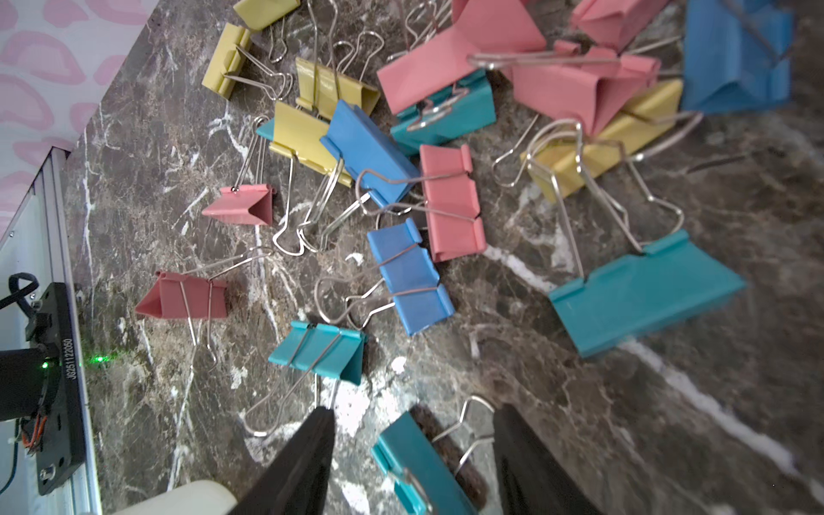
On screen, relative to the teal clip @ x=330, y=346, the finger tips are lower.
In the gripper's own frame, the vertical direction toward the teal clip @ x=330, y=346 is down.
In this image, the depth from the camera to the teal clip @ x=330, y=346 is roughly 15.5 centimeters.
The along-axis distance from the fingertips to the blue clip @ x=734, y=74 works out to 4.9 centimeters.
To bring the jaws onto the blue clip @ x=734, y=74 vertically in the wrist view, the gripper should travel 9.6 centimeters up.
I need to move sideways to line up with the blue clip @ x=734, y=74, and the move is 10.7 centimeters to the right.
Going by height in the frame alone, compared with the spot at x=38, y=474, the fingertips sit higher.
